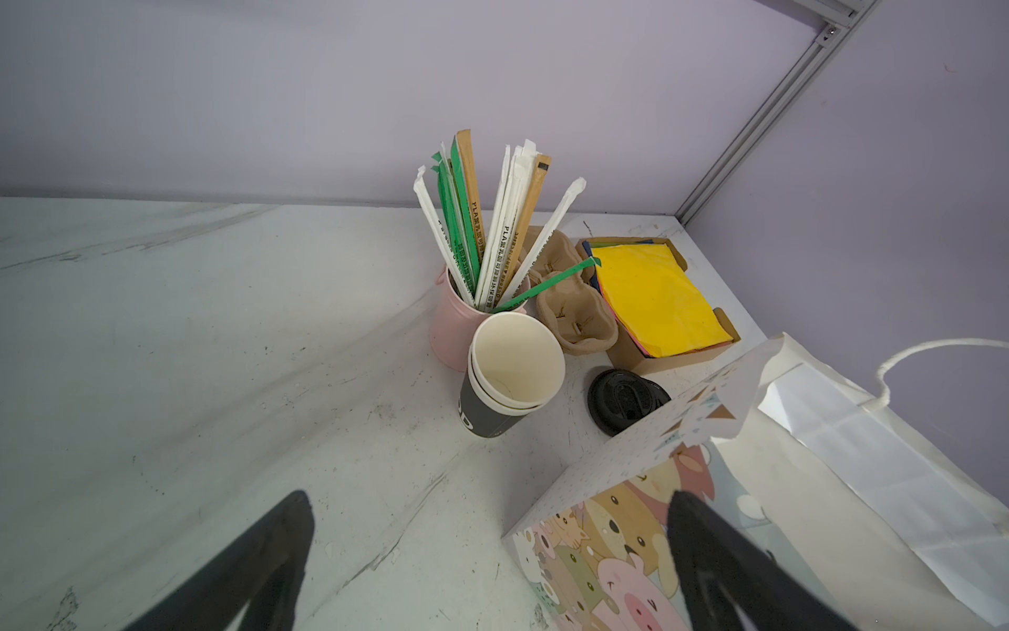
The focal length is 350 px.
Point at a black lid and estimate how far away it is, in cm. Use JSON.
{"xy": [625, 397], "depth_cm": 44.9}
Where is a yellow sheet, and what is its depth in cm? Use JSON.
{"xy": [649, 292], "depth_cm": 55.5}
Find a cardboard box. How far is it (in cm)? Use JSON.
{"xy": [625, 353], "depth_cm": 48.8}
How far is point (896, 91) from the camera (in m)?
0.540
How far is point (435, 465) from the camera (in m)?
0.364
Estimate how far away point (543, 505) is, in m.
0.310
